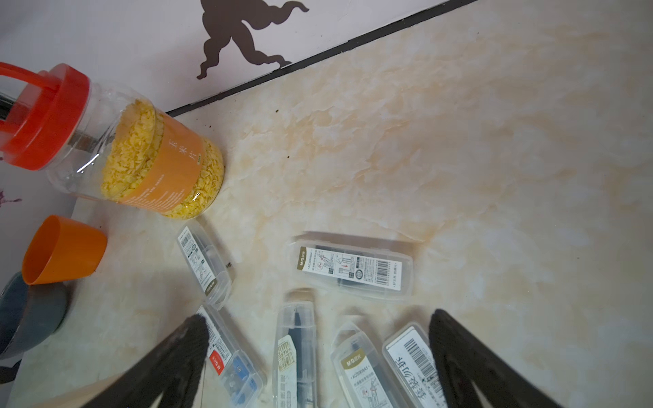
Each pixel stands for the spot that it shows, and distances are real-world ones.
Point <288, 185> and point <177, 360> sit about 259 millimeters from each other.
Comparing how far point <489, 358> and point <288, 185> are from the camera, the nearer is point <489, 358>.
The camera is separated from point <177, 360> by 77 millimeters.
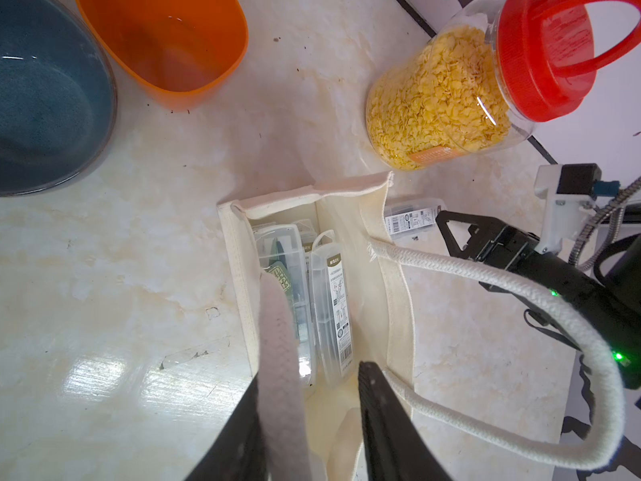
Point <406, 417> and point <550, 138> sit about 735 millimeters from each other.
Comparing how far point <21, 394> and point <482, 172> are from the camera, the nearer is point <21, 394>.
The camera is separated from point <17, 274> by 224 millimeters.
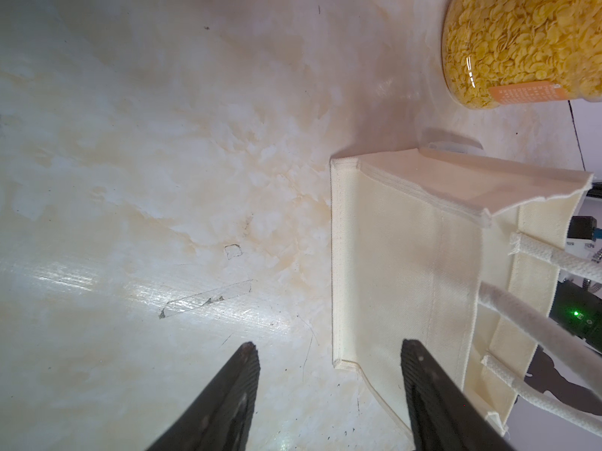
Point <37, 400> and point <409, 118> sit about 371 millimeters from each other.
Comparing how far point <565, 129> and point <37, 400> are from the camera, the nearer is point <37, 400>.
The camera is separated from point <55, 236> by 168 millimeters.
